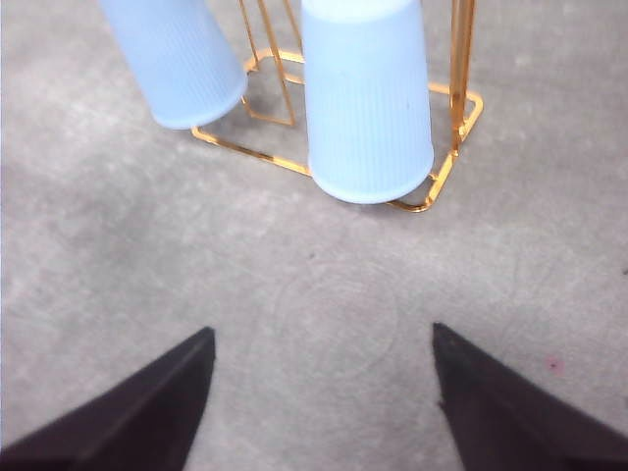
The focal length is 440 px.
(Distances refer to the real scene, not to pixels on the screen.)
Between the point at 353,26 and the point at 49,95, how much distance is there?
0.413 metres

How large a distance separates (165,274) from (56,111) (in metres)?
0.263

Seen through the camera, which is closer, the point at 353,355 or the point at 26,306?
the point at 353,355

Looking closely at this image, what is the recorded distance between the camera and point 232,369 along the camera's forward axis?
0.879 feet

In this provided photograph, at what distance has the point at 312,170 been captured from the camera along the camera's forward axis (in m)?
0.281

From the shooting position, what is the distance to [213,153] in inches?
14.98

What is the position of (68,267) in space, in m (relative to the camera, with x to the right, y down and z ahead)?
(-0.191, 0.025, 0.336)

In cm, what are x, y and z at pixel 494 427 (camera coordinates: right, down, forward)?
(3.4, 3.8, 8.8)

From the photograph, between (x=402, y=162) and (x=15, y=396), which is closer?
(x=402, y=162)

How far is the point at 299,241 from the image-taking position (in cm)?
31.3

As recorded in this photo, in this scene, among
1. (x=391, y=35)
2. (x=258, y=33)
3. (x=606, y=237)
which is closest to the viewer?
(x=391, y=35)

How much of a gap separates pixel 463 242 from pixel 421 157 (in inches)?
2.64

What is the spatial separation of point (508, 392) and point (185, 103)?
0.302m

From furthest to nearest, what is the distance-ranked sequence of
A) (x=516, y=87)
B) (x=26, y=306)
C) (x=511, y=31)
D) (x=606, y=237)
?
(x=511, y=31)
(x=516, y=87)
(x=26, y=306)
(x=606, y=237)

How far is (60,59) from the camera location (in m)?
0.515

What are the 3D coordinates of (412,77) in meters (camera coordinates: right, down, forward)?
(0.046, -0.080, 0.226)

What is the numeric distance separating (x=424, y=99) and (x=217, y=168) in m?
0.192

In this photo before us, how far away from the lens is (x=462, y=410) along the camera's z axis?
0.103 m

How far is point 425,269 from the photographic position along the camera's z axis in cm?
28.4

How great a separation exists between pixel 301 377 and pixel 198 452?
0.223 feet

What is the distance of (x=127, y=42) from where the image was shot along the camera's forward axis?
299mm

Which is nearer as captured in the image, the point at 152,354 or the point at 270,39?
the point at 152,354

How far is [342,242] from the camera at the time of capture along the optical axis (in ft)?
1.005
